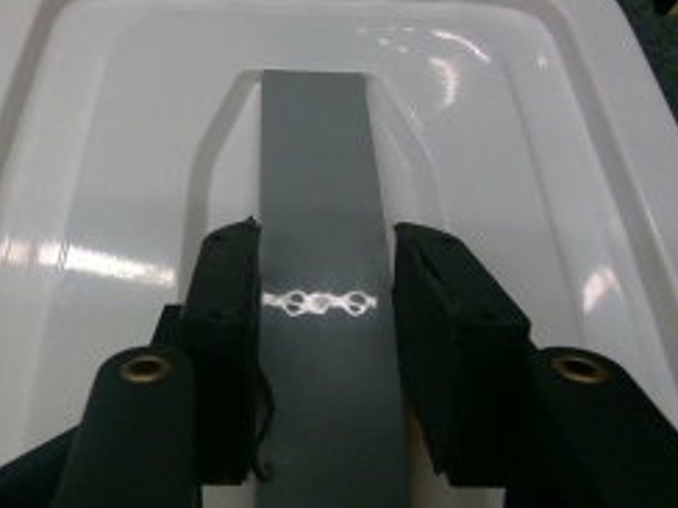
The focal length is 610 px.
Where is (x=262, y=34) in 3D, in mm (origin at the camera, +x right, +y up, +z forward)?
(-27, 77, 208)

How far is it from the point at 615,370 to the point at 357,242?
7.1 centimetres

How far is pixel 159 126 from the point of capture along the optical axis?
187 mm

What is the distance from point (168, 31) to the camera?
20.6 centimetres

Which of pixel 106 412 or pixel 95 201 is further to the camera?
pixel 95 201

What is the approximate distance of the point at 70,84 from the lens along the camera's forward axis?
0.191 metres

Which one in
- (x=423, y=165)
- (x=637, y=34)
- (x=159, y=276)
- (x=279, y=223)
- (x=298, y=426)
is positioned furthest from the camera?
(x=637, y=34)

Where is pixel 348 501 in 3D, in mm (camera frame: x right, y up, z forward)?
(1, -38, 95)

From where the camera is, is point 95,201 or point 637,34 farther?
point 637,34

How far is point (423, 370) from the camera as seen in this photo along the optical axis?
94 mm

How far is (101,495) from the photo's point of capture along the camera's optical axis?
0.052 m

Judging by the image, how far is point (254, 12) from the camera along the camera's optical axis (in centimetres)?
21.3

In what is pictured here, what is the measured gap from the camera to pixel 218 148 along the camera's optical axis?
0.606 feet

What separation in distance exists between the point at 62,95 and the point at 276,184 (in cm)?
9.0

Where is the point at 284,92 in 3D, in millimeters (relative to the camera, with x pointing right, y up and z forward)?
(-16, 47, 174)

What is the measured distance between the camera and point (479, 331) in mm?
79

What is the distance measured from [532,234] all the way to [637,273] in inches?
1.18

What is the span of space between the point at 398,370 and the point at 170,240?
85mm

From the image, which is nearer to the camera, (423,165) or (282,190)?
(282,190)

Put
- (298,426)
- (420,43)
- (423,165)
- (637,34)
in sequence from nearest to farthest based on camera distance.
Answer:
(298,426) → (423,165) → (420,43) → (637,34)

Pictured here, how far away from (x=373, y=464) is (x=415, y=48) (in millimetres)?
157

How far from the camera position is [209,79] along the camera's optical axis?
0.646ft

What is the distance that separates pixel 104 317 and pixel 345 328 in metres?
0.074
